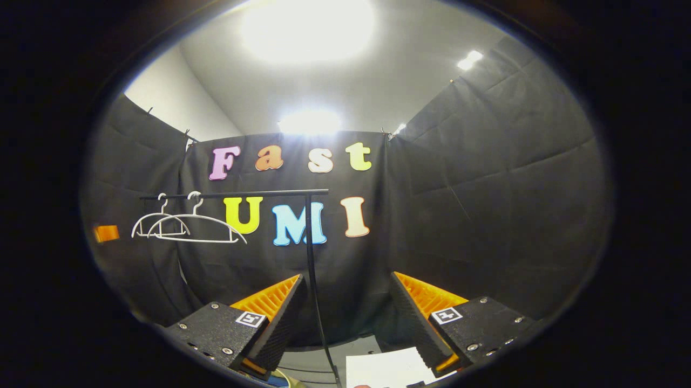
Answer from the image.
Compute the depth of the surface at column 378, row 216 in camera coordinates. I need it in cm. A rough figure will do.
119 centimetres
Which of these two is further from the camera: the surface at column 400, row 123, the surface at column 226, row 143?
The surface at column 400, row 123
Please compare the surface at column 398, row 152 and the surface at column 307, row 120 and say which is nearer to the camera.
The surface at column 398, row 152
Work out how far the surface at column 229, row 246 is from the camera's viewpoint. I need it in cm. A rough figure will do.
95 centimetres
